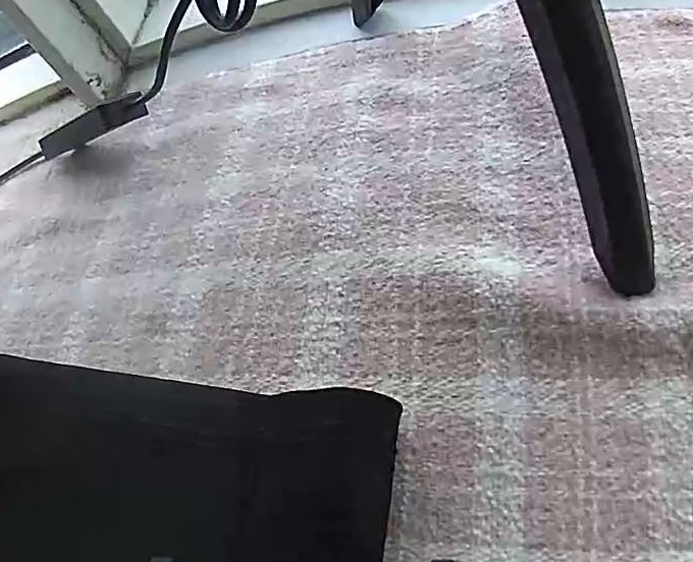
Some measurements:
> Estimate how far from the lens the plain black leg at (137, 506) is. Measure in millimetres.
184
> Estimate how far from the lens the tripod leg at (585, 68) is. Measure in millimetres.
134
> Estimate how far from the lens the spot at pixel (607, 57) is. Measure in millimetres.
133
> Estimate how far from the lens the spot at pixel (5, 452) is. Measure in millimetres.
216
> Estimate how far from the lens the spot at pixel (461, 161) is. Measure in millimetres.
225
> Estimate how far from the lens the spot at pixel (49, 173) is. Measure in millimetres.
329
